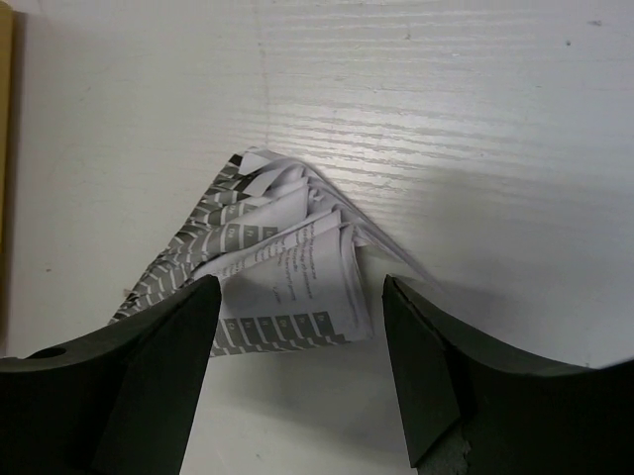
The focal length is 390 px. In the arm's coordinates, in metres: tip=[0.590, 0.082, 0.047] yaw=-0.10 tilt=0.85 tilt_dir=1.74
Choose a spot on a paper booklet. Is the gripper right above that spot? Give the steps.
Paper booklet: at (271, 230)
Where the gripper would land: (300, 286)
Gap right in the picture ~ -0.014 m
Gap up in the picture ~ 0.022 m
Picture right, in the arm's axes = (cos(yaw), sin(yaw)) = (cos(-0.10), sin(-0.10)) = (0.995, -0.100)
Picture up, in the arm's axes = (-sin(yaw), cos(yaw)) = (0.100, 0.995)
Move = gap right * picture right + gap up * picture up = -0.014 * (0.995, -0.100) + 0.022 * (0.100, 0.995) = (-0.012, 0.023) m
Goal = tip + move = (0.590, 0.082) + (-0.012, 0.023) = (0.578, 0.105) m
Distance to move = sqrt((-0.012)**2 + 0.023**2) = 0.026 m
Lined up (within 0.02 m)? 0.026 >= 0.02, so no
